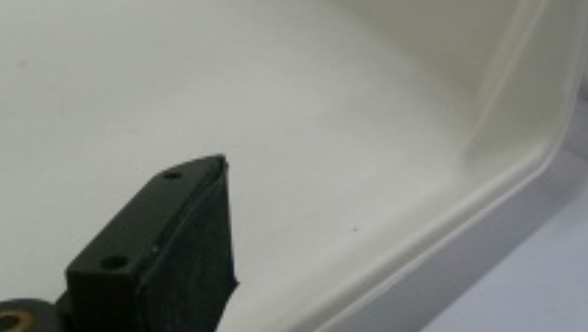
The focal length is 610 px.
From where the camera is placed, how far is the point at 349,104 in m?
0.22

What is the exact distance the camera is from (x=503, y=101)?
18.8 centimetres

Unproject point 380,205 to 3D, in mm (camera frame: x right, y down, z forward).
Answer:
(27, 12, 184)

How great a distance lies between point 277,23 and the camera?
9.91 inches

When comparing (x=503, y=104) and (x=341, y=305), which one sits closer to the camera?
(x=341, y=305)

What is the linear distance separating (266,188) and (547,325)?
0.09m

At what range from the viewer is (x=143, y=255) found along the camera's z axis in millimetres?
69

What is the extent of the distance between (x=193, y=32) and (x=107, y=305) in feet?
0.61

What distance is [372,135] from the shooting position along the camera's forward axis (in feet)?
0.68

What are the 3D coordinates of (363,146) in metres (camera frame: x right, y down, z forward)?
(0.024, -0.006, 0.203)

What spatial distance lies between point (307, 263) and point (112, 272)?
0.10 meters

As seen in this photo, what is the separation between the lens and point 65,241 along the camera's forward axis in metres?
0.16

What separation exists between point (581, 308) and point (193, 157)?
0.12m

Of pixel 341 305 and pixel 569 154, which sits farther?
pixel 569 154

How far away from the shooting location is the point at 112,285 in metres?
0.07

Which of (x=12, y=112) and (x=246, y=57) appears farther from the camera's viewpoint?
(x=246, y=57)

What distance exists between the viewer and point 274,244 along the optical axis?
170mm

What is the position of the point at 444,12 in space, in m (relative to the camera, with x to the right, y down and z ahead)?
(0.056, -0.056, 0.220)

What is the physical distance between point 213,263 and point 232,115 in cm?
12.2

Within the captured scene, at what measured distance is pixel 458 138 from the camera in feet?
0.69

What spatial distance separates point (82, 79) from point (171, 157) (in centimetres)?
4.8

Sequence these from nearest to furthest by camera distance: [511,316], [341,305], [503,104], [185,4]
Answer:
1. [341,305]
2. [511,316]
3. [503,104]
4. [185,4]

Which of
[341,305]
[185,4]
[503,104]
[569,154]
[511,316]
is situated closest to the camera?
[341,305]
